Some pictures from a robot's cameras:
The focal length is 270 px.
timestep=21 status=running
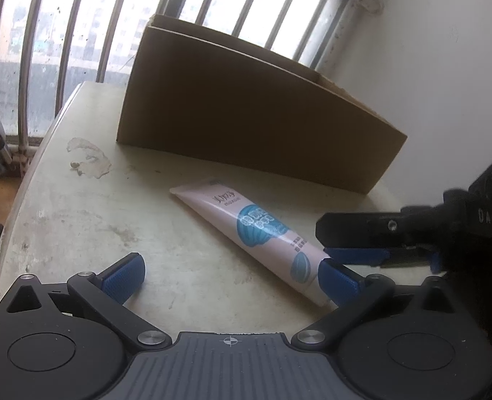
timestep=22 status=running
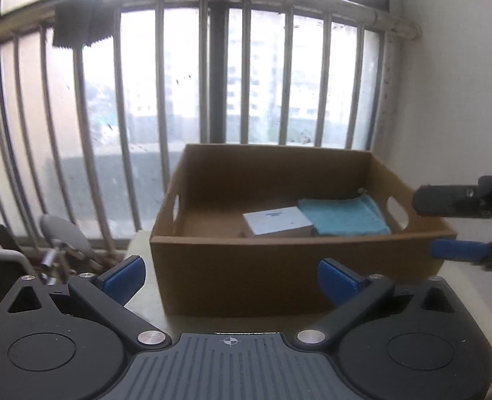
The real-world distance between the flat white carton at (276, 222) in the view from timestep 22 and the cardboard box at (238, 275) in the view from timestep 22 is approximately 0.18 metres.
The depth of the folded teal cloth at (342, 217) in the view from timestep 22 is 0.49 metres.
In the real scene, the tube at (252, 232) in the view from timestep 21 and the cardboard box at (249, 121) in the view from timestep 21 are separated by 0.13 metres, point to point.
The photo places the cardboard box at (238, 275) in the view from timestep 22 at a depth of 0.26 metres.
